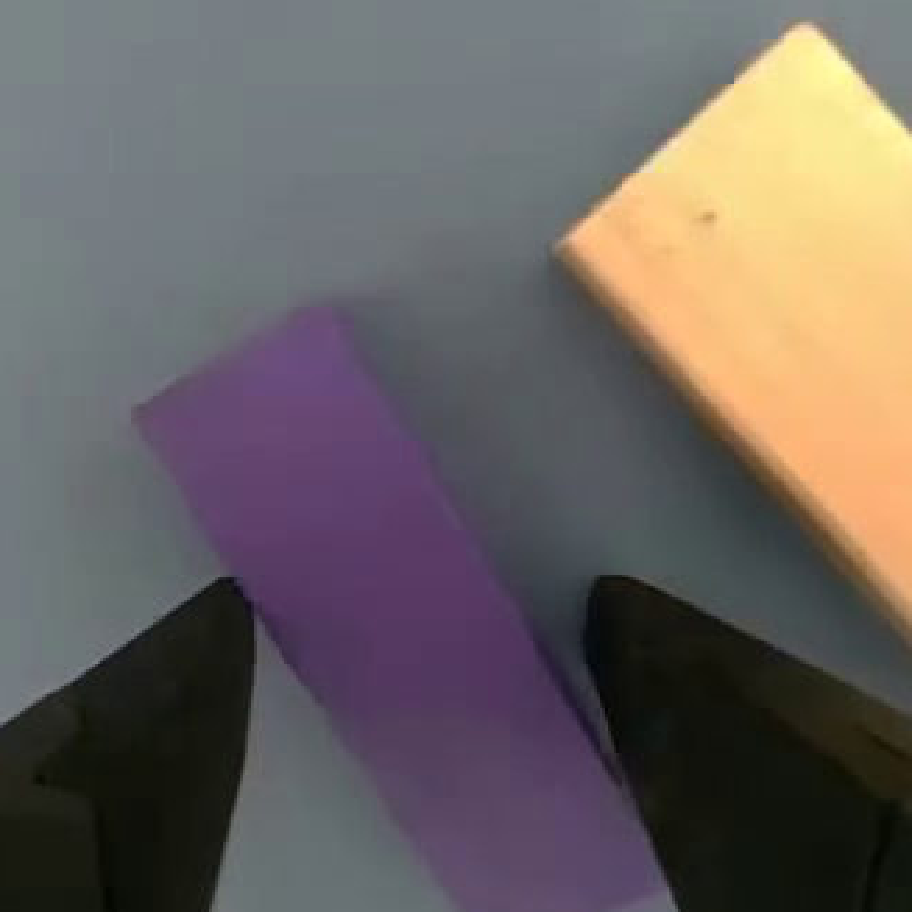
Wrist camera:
<question>Working right-to-left across the frame, which of the purple bar at [375, 606] and the salmon-orange bar at [891, 411] gets handled last, the salmon-orange bar at [891, 411] or the purple bar at [375, 606]?</question>
<answer>the purple bar</answer>
<question>If the gripper's shell got scuffed by the salmon-orange bar at [891, 411], which side, left or right in the camera's view, would the scuff most likely be on?</question>
<answer>right</answer>
